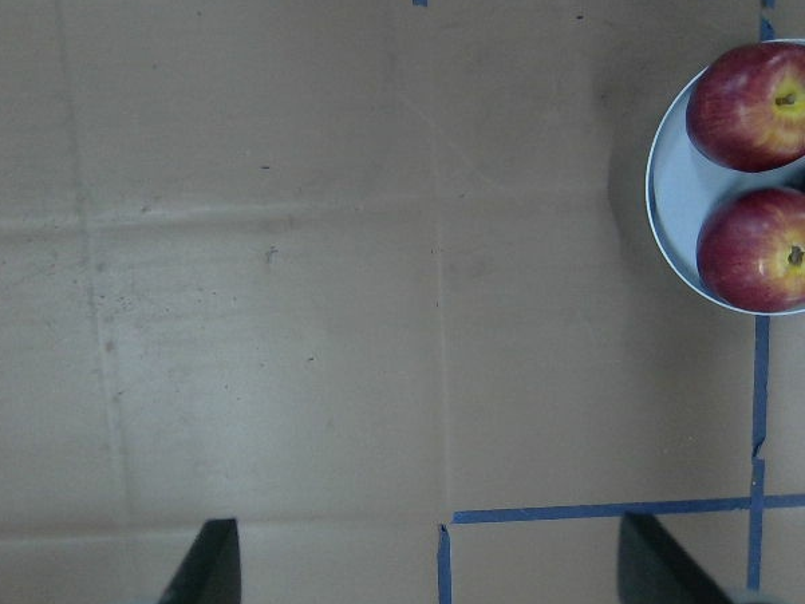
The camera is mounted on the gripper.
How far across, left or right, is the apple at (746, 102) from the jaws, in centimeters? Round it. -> Approximately 20 centimeters right.
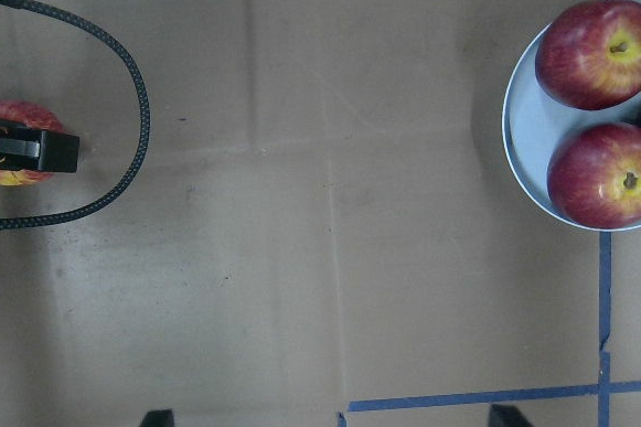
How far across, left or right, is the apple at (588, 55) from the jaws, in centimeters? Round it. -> Approximately 19 centimeters right.
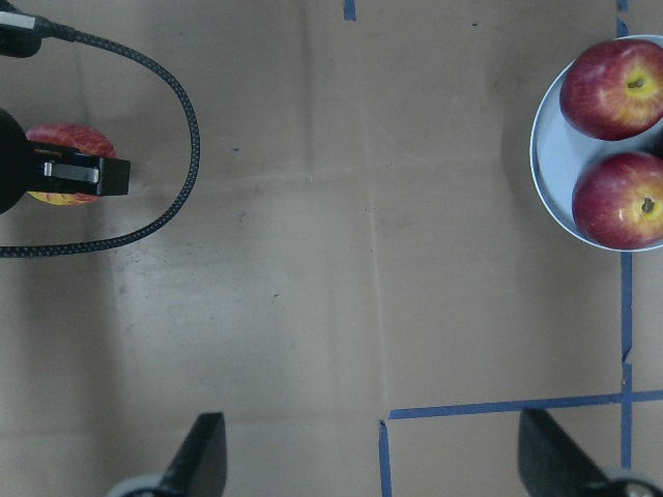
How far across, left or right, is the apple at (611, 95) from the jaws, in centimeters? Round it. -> Approximately 19 centimeters right.
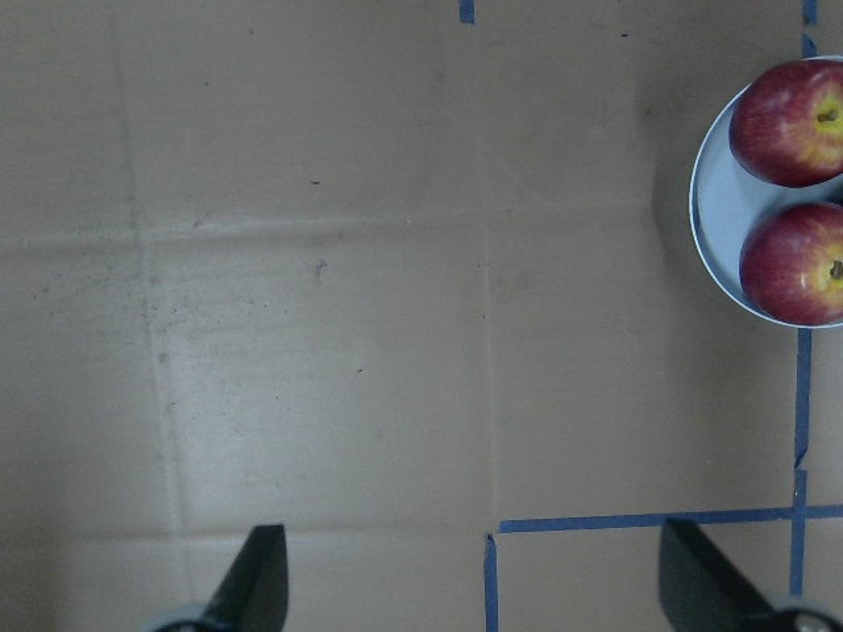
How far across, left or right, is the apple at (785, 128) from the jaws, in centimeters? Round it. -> Approximately 20 centimeters right.
